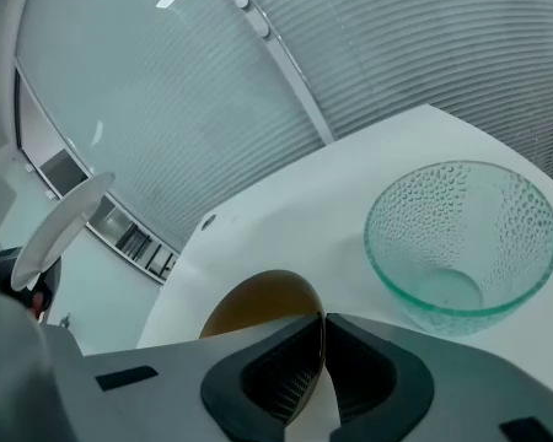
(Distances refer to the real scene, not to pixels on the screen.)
<question>Please compute the straight-line distance between point column 434, row 135 and point column 193, row 182.</question>
<answer>79.7 centimetres</answer>
<question>how far away is point column 264, row 127 from the camera in this shot</question>
<answer>54.2 centimetres</answer>
<question>depth of point column 193, row 182</question>
<answer>75.0 centimetres</answer>
